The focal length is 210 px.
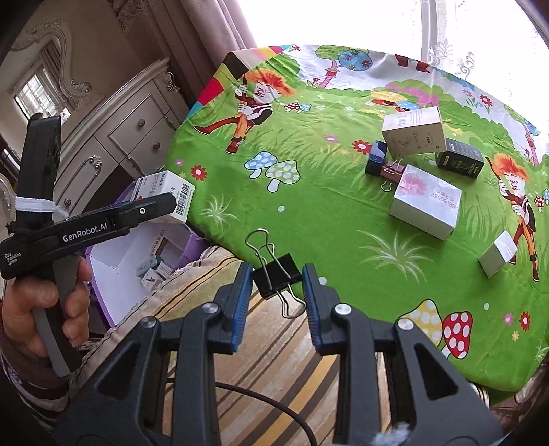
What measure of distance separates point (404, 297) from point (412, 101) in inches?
16.97

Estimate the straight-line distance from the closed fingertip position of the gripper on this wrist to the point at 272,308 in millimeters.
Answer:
78

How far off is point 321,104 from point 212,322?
456 mm

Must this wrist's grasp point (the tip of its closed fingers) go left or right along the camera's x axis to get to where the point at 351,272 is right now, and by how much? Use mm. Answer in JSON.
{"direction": "right", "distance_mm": 82}

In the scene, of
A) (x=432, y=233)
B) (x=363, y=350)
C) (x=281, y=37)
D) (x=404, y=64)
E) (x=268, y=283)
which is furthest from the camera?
(x=281, y=37)

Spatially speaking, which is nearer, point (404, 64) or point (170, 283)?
point (170, 283)

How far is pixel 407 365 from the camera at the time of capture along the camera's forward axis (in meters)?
0.043

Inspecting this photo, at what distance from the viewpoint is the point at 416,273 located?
0.199m

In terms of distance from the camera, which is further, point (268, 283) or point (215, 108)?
point (215, 108)

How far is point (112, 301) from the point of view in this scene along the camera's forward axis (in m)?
0.317

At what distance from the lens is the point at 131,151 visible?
56.7 centimetres

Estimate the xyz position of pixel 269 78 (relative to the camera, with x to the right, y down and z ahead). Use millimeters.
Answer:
(-21, -336, 451)

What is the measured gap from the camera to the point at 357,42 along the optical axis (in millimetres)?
471

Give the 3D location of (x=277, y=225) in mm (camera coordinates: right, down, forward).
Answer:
(-1, 16, 277)

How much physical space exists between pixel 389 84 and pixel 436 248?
0.437 metres

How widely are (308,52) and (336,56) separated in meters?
0.094

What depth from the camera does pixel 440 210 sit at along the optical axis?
0.633 feet

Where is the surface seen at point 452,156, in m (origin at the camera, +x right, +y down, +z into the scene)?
(0.265, -0.086, 0.230)

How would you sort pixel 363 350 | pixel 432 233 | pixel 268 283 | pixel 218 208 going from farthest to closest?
pixel 218 208 → pixel 432 233 → pixel 268 283 → pixel 363 350

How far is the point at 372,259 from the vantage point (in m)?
0.223

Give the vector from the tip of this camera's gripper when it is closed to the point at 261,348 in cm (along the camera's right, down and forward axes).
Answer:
(-1.5, 7.5, 1.9)

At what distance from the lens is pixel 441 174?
0.254 meters

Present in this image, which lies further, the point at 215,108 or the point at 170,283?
the point at 215,108

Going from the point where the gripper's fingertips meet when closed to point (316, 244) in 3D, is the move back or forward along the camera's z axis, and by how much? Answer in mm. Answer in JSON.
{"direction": "forward", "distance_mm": 122}

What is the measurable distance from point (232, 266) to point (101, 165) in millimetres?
630

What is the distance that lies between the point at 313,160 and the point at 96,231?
299 mm

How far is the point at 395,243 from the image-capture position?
0.225 metres
